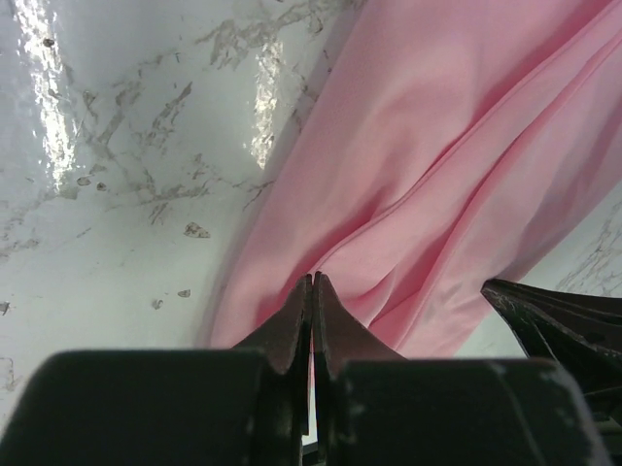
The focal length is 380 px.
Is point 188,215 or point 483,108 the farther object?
point 483,108

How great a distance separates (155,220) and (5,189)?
0.05m

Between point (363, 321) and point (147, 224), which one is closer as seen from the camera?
point (147, 224)

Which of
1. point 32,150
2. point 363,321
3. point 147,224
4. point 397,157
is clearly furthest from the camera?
point 363,321

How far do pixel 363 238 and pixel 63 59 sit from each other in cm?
13.1

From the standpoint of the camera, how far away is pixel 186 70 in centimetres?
11.8

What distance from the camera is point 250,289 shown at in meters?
0.17

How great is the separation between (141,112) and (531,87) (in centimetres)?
16.6

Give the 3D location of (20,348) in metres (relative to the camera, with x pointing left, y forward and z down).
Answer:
(0.120, 0.153, 0.046)

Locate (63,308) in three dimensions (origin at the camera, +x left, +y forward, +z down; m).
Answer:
(0.101, 0.150, 0.029)

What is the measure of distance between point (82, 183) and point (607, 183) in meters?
0.30

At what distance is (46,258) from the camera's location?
0.14 m

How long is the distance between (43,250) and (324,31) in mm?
124

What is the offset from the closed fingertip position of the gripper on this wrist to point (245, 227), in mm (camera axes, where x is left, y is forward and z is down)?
(28, 12, -22)

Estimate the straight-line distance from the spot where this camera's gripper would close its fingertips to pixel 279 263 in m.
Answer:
0.03

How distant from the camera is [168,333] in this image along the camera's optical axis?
179mm

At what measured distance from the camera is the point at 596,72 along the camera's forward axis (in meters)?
0.18

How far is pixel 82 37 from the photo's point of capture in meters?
0.10

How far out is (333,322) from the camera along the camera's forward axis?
0.09m

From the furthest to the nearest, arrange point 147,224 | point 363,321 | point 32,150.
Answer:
point 363,321 → point 147,224 → point 32,150

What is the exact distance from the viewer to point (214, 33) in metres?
0.12

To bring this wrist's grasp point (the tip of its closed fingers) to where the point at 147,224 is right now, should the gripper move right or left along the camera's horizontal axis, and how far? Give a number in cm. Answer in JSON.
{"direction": "left", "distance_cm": 6.2}

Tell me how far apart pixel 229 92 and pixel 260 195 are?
0.140ft

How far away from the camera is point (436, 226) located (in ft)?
0.66

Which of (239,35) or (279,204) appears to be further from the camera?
(279,204)

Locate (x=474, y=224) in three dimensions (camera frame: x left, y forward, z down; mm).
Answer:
(-89, 214, -6)

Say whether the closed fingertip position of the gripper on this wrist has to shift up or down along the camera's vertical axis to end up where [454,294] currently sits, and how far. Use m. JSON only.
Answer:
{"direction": "down", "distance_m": 0.021}
